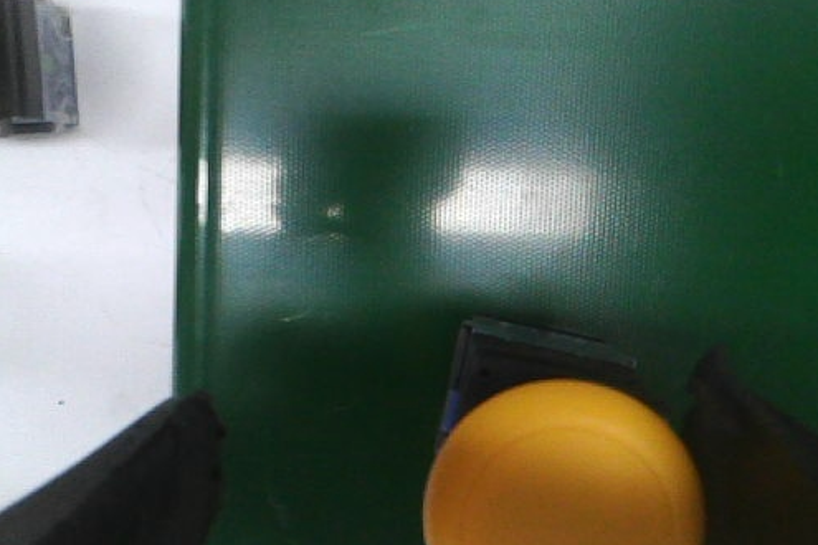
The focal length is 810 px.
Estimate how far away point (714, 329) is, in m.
0.19
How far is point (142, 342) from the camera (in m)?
0.25
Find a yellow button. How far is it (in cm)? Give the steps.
Pixel: (565, 497)
Edge pixels: (423, 516), (703, 516)
Apparent size = 703 − 423 = 280 px
True size ≈ 3.9 cm
Distance = focal length × true size / apparent size = 810 × 3.9 / 280 = 11.3 cm
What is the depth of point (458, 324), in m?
0.18
